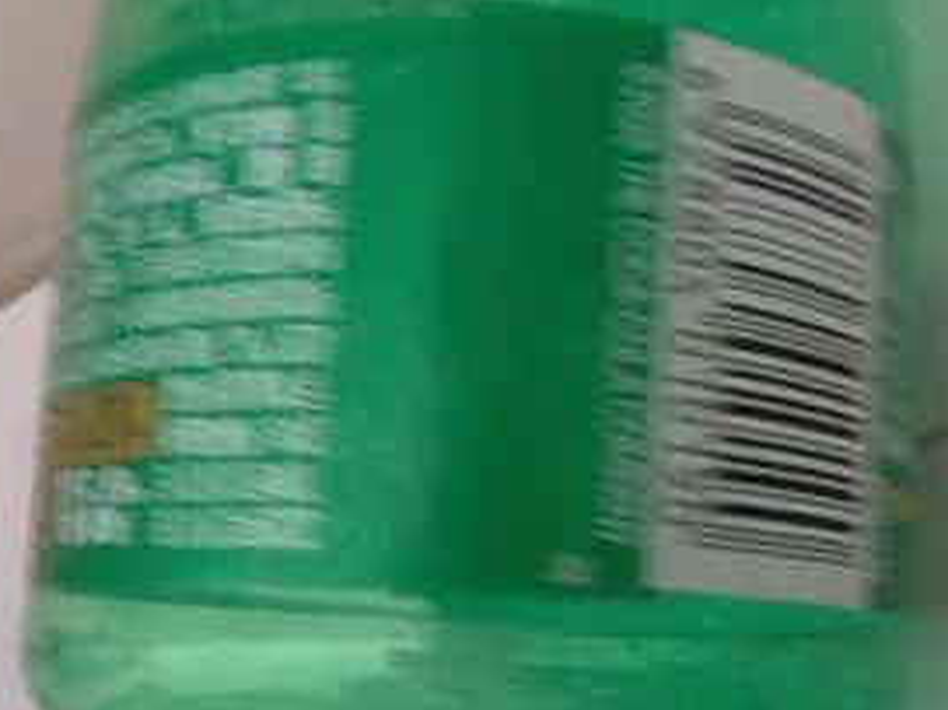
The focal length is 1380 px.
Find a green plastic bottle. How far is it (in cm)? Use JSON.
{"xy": [494, 358], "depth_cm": 7.4}
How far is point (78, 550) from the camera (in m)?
0.081
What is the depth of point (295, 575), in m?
0.074
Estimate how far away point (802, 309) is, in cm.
8.2
